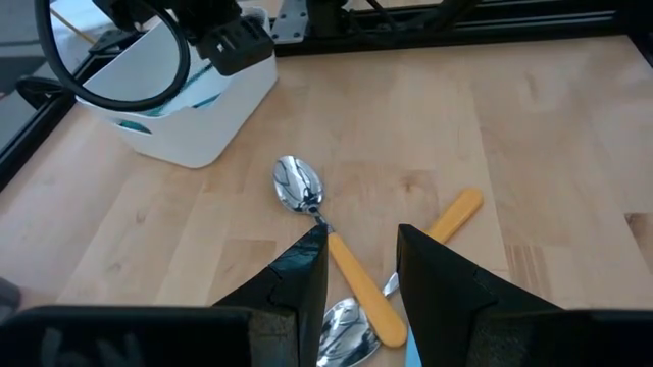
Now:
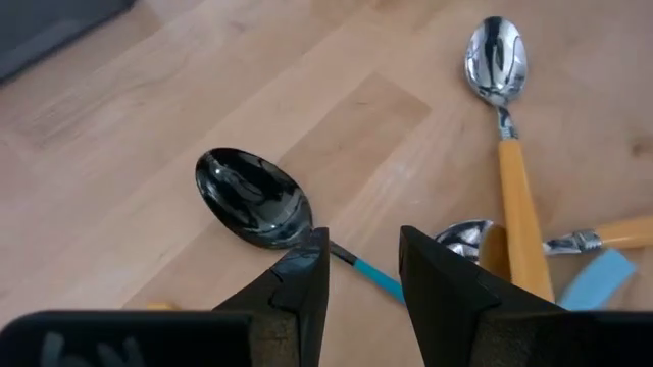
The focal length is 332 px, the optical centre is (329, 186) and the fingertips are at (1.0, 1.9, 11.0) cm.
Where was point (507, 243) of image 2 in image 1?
[361, 302]
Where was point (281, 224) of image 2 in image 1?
out of view
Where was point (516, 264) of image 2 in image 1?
[370, 310]
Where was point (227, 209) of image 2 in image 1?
out of view
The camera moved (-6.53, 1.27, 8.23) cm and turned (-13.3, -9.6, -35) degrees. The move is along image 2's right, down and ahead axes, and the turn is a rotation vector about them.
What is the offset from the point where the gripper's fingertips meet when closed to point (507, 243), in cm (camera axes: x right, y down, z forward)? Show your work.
In image 1: (361, 302)
Lens distortion: small
Corrected for the turn = (361, 302) rotated by (13.3, 9.6, 35) degrees = (364, 239)
Disparity in x = 364 - 507 = -143 px
Pixels from centre = 364 - 329 = 35 px
Depth = (focal length × move right - pixels from centre × move ahead) / disparity = (332 × (-6.53) - 35 × 8.23) / (-143) = (-2167.96 - 288.05) / (-143) = -2456.01 / (-143) = 17.2 cm
Right of the camera = (x - centre x) × depth / focal length = (507 - 329) × 17.2 / 332 = 9.2 cm
Down from the camera = (y - centre y) × depth / focal length = (243 - 186) × 17.2 / 332 = 3.0 cm
From the fingertips = (right, down, depth) - fingertips = (9.2, 3.0, 17.2) - (1.0, 1.9, 11.0) = (8.2, 1.1, 6.2) cm
Is that point where the fingertips would close? no
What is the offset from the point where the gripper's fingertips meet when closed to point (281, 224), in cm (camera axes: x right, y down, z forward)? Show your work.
In image 1: out of view, so can't triangulate
Depth ≈ 16.1 cm
Right of the camera = (x - centre x) × depth / focal length = (281 - 329) × 16.1 / 332 = -2.3 cm
Down from the camera = (y - centre y) × depth / focal length = (224 - 186) × 16.1 / 332 = 1.8 cm
From the fingertips = (right, down, depth) - fingertips = (-2.3, 1.8, 16.1) - (1.0, 1.9, 11.0) = (-3.3, -0.1, 5.1) cm
Is that point where the fingertips would close? no
